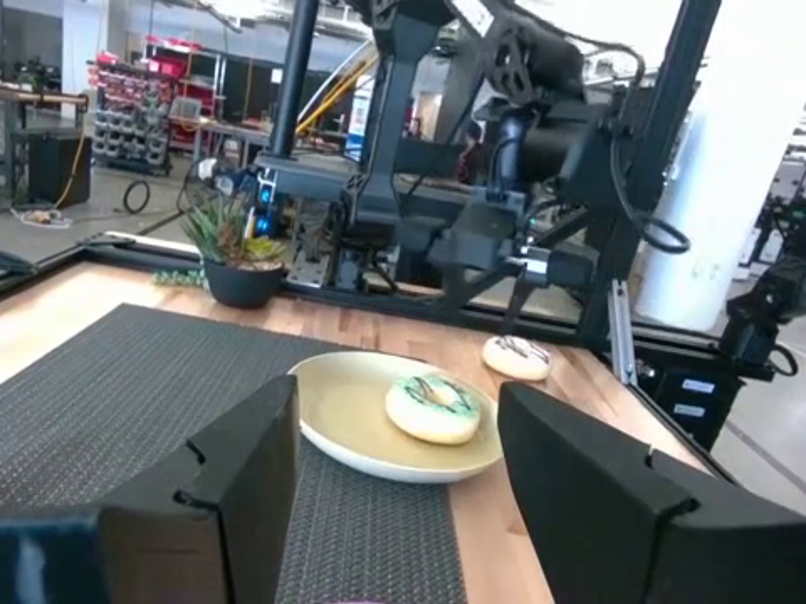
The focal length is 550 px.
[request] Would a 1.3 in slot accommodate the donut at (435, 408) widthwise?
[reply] no
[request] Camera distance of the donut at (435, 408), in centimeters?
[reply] 43.7 cm
